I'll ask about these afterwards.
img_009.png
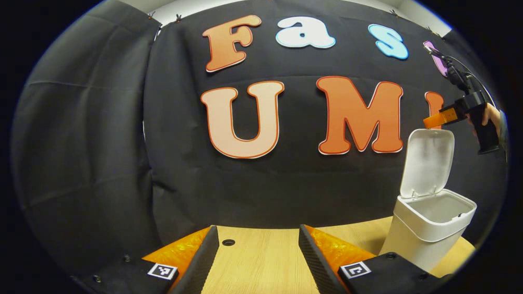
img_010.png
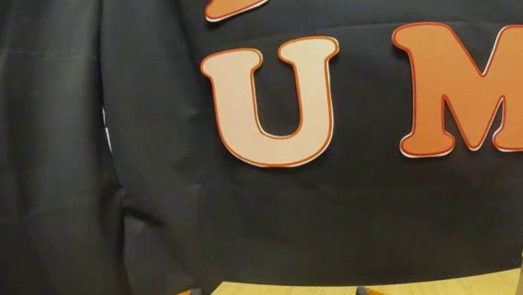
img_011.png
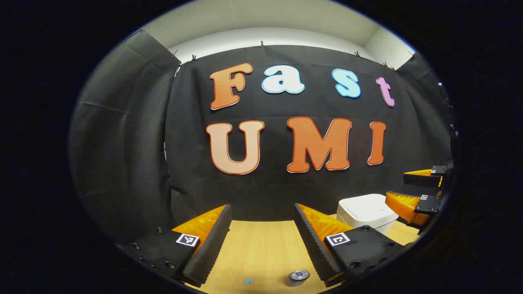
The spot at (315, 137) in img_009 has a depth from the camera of fifty-five centimetres.
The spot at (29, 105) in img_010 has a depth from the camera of sixty-one centimetres.
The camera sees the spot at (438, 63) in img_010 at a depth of fifty-seven centimetres.
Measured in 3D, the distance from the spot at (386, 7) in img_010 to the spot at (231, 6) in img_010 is thirty-seven centimetres.
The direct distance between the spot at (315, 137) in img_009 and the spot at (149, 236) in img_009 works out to eighty-one centimetres.
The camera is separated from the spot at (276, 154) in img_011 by sixty-seven centimetres.
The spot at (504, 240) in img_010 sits fifty-seven centimetres from the camera.
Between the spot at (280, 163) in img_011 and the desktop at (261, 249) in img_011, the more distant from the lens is the spot at (280, 163) in img_011.
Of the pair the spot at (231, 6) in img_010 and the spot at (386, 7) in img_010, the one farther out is the spot at (231, 6) in img_010.
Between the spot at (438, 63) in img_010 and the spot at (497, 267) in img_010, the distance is fifty-eight centimetres.
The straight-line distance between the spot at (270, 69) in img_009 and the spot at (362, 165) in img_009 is fifty-two centimetres.
